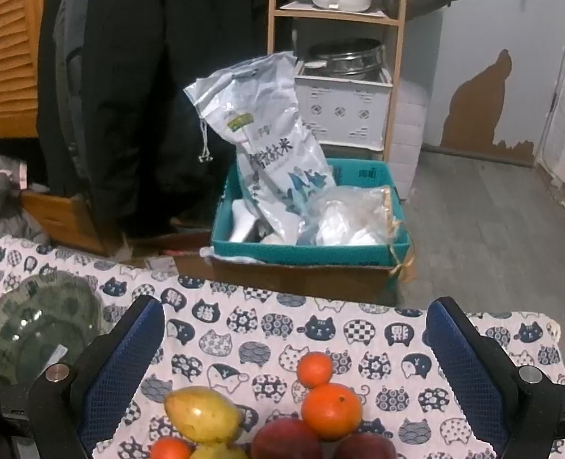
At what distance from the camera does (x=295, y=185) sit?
0.651m

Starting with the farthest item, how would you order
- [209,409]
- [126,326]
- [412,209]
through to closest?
[412,209] > [209,409] > [126,326]

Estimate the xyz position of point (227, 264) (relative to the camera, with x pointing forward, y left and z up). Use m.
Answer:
(0.634, 0.101, -0.065)

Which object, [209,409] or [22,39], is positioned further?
[22,39]

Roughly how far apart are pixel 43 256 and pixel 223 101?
1.400ft

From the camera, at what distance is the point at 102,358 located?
0.079 m

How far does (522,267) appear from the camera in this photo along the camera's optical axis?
1012mm

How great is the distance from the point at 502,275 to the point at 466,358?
1.141 metres

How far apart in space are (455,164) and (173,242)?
1.332m

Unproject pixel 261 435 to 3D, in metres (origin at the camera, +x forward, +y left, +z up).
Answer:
(0.300, 0.022, -0.202)

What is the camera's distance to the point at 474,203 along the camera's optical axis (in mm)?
1298

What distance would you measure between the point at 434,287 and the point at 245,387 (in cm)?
76.8

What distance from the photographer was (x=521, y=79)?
50.21 inches

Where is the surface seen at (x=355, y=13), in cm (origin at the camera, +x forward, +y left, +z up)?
(65.5, -15.9, 47.6)

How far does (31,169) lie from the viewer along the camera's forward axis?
97.7 cm

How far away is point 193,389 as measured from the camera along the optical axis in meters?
0.339

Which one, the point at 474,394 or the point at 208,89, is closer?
the point at 474,394

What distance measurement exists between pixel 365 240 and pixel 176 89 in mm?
463

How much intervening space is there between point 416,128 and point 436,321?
1.142 meters

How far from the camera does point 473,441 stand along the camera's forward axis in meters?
0.316

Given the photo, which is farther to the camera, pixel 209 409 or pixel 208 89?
pixel 208 89

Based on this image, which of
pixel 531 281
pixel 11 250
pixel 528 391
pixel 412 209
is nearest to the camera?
pixel 528 391

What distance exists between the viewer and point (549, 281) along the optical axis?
949 mm
